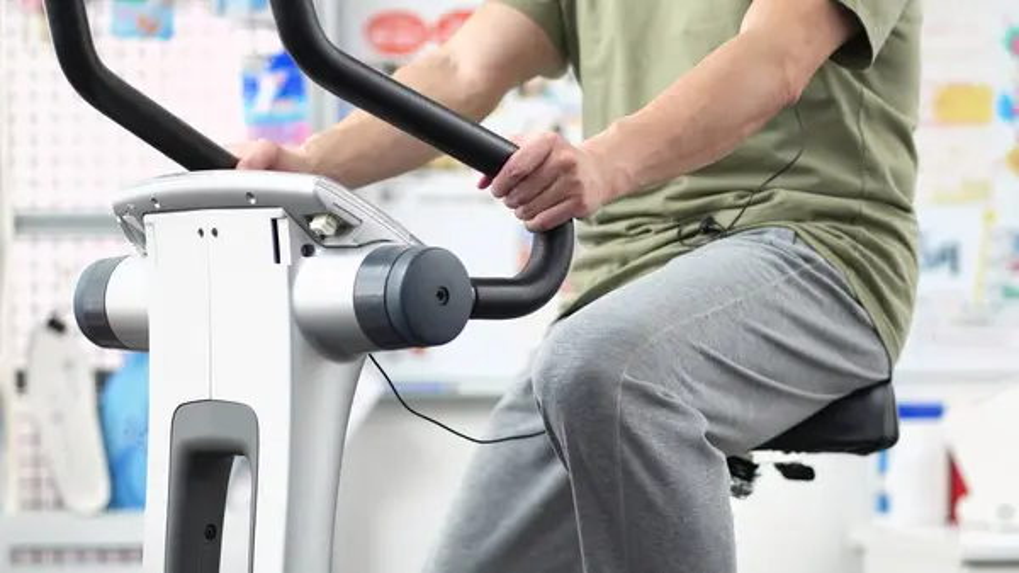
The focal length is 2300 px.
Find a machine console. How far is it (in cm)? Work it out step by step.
Position in the image: (260, 198)
Edges: (124, 194), (420, 242)
Span in the image = √((420 - 124)² + (242 - 194)²) = 300 px
Physical span ≈ 34.0 cm
Depth = focal length × physical span / span in the image = 2300 × 34.0 / 300 = 260.7 cm
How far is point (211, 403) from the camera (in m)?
2.623
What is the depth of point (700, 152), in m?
2.901
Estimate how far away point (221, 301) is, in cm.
261.7
